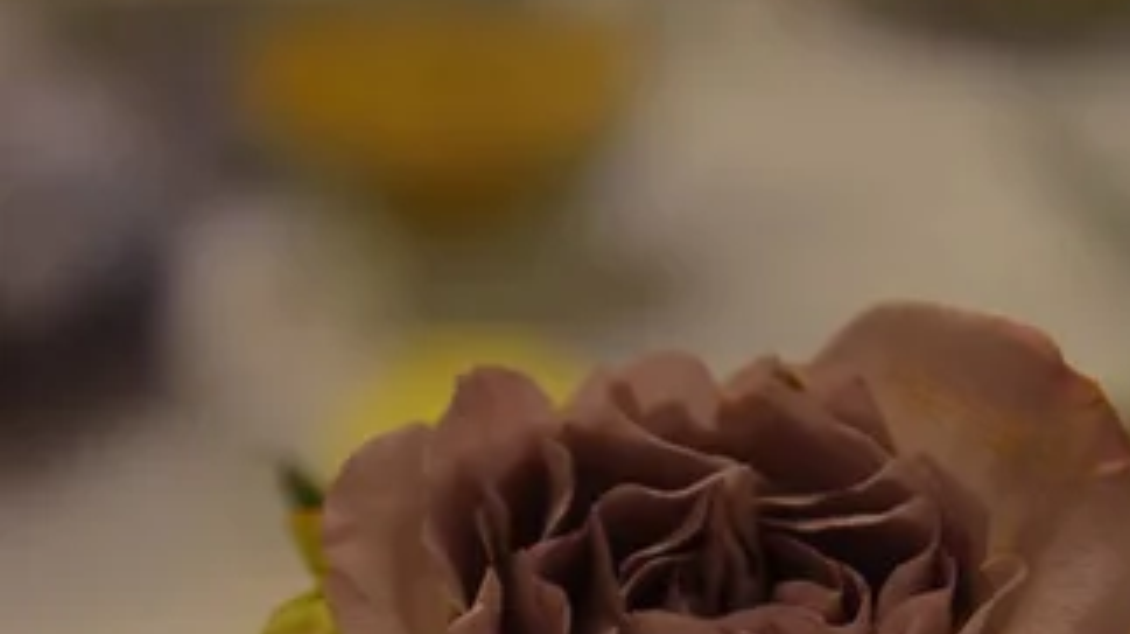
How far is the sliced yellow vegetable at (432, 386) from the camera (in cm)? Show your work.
Edge pixels: (328, 441), (583, 361)
True size ≈ 4.8 cm
Size in pixels = sqrt((583 - 328)^2 + (441 - 361)^2) = 267 px
Focal length ≈ 5180 px
Depth = focal length * true size / size in pixels = 5180 * 4.8 / 267 = 93.1 cm
